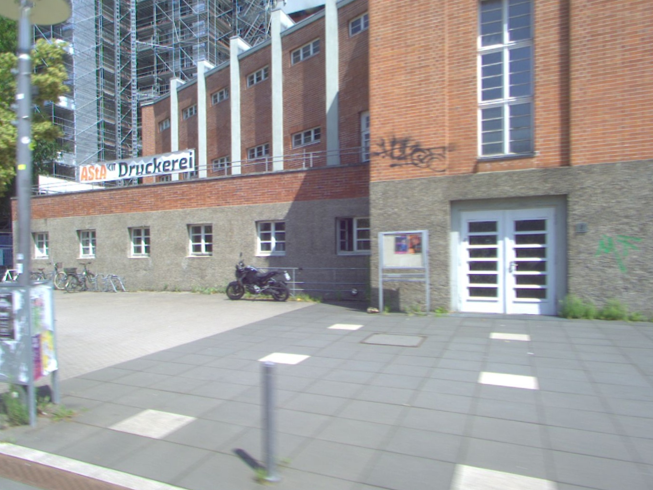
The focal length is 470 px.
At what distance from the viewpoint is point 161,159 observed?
18316mm

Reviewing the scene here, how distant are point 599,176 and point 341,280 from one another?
7.48 m

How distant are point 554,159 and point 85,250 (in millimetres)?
18141

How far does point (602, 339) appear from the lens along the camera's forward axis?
27.1ft

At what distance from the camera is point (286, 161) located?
1633cm

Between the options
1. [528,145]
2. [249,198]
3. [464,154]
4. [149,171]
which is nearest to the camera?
[464,154]

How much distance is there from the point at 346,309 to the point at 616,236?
6.00m

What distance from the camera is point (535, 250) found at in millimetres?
10914

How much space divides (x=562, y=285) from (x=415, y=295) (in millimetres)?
3047

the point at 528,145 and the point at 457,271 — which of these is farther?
the point at 528,145

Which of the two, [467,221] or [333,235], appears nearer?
[467,221]

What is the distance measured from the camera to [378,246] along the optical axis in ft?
38.2

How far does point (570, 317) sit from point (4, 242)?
25375mm

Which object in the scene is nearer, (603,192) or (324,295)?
(603,192)

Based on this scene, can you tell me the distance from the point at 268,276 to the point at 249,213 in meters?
3.59

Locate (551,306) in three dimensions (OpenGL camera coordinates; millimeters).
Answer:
(4861, -1295, -10790)

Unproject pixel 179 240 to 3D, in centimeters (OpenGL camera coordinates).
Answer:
(-561, 15, -1743)

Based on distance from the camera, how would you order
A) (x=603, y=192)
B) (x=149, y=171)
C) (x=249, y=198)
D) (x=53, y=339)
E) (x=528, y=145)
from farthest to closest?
(x=149, y=171) > (x=249, y=198) > (x=528, y=145) > (x=603, y=192) > (x=53, y=339)

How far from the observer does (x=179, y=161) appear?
17911 mm

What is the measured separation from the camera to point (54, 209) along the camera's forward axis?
65.2 feet

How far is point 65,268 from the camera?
19.7 metres

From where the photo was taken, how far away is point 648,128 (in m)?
9.96

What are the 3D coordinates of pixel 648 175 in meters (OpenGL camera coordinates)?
(6.24, 1.29, -9.92)
